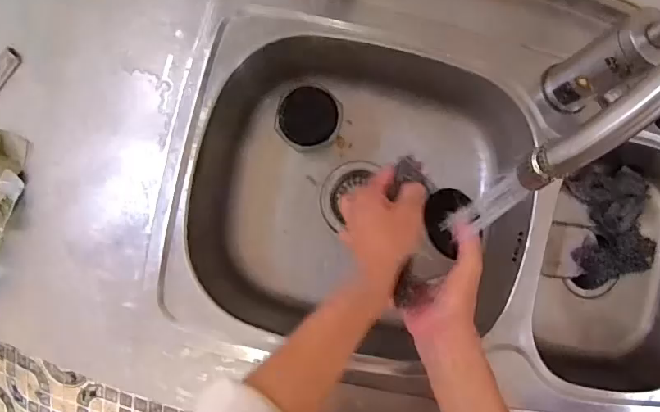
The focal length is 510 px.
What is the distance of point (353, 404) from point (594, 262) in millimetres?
410

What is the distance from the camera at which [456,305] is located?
436 mm

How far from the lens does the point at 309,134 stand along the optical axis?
2.022 feet

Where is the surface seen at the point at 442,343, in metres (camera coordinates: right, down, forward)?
(0.095, 0.119, 0.418)

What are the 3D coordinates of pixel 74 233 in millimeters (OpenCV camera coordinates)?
(-322, 33, 575)

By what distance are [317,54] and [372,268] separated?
37.3 cm

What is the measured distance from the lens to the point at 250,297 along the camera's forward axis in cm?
74.3

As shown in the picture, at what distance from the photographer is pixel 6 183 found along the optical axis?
547 millimetres

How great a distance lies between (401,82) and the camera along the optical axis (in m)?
0.694

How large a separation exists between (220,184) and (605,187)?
22.04 inches

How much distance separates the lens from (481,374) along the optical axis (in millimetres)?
403

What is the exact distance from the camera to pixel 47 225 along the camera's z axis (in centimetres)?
57.7

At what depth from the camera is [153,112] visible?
57.1cm

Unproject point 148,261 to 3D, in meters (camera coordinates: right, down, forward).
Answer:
(-0.214, 0.063, 0.565)

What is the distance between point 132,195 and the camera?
569mm
